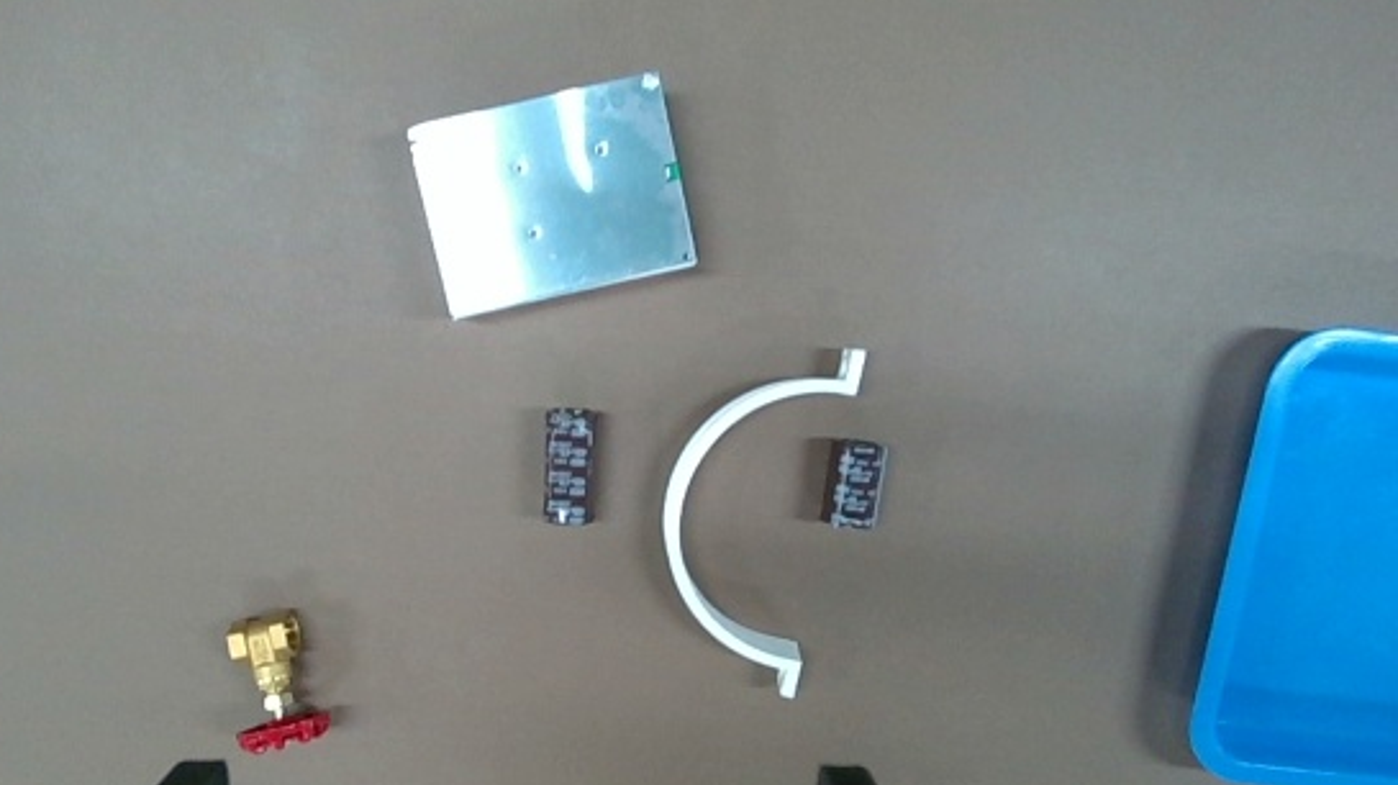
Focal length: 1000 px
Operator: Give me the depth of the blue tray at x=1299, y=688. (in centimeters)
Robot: approx. 58.9 cm
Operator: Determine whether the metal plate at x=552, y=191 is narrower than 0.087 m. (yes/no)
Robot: no
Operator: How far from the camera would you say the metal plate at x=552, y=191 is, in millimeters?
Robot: approx. 504 mm
